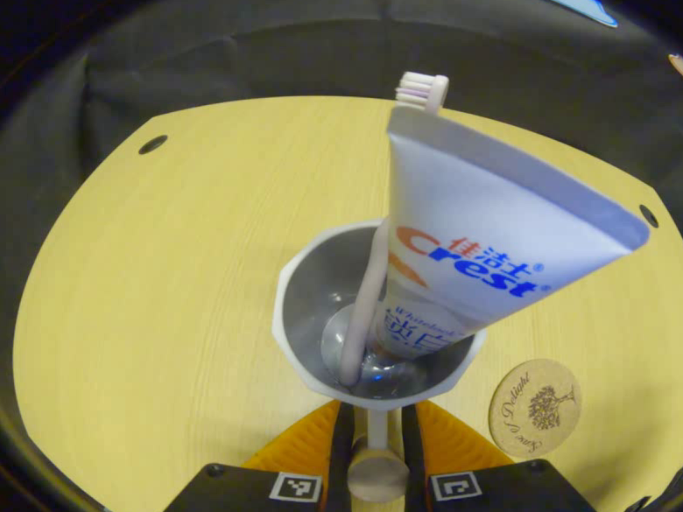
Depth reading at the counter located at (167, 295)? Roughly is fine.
I'd say 22 centimetres.

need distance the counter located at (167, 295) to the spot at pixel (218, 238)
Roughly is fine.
About 8 centimetres.

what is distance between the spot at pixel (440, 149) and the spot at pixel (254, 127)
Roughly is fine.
It comes to 42 centimetres.

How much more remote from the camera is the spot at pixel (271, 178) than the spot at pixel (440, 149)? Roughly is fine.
It's 26 centimetres farther away.

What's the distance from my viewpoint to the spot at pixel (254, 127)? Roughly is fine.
The depth is 38 centimetres.

